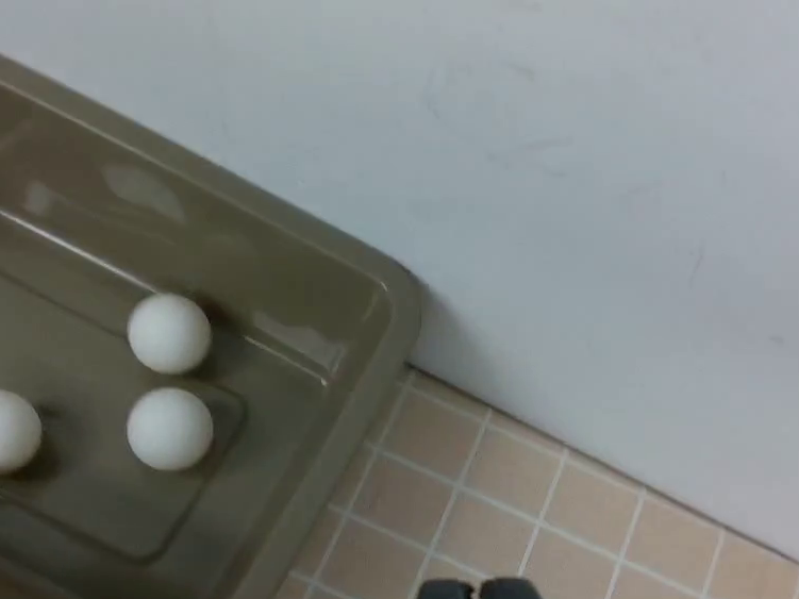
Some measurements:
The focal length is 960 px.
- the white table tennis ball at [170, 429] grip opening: 3.9 cm.
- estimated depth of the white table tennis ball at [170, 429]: 44.4 cm.
